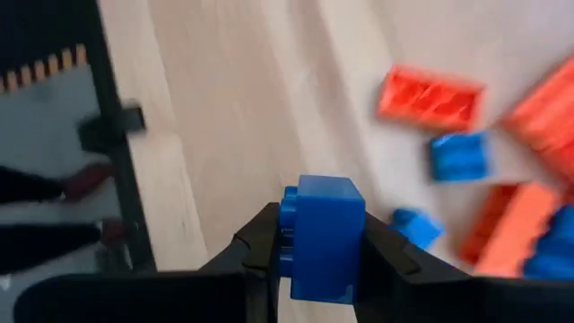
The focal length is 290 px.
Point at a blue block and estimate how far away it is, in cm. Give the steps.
Pixel: (459, 153)
Opposite edges: (458, 134), (461, 180)
Apparent span = √((461 − 458)² + (180 − 134)²) = 46 px
Real span ≈ 3.1 cm
Distance from the camera = focal length × real span / apparent span = 290 × 3.1 / 46 = 19.5 cm
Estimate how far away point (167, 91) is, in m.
0.239
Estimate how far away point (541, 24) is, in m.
0.213
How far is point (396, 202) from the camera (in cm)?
21.5
